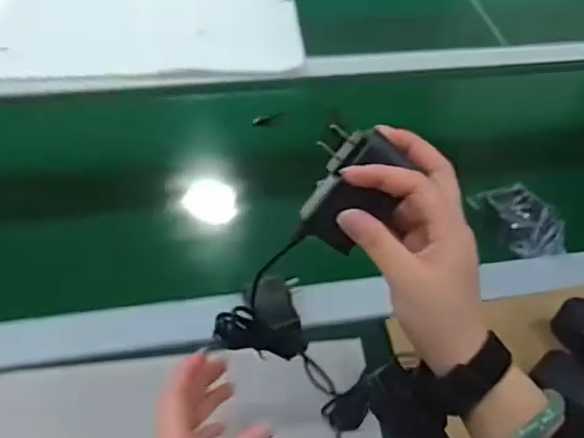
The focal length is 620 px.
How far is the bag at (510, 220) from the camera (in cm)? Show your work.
Opposite edges: (467, 198), (565, 253)
Physical span: about 13.6 cm
Span in pixels = sqrt((565 - 467)^2 + (253 - 198)^2) = 112 px
Depth = focal length * physical span / span in pixels = 620 * 13.6 / 112 = 75.3 cm
